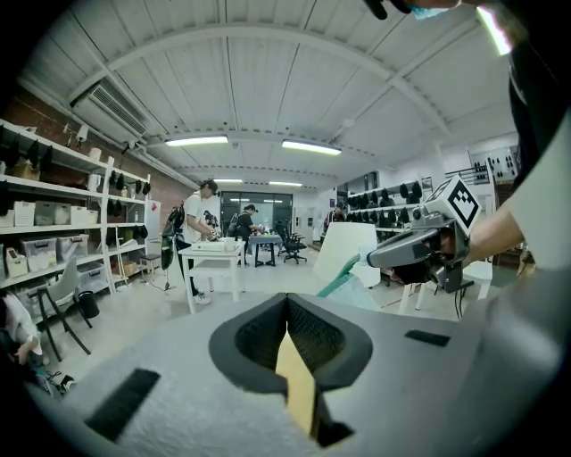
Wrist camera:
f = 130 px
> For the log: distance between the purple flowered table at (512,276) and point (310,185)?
No purple flowered table in view, so I can't say.
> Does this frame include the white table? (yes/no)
Yes
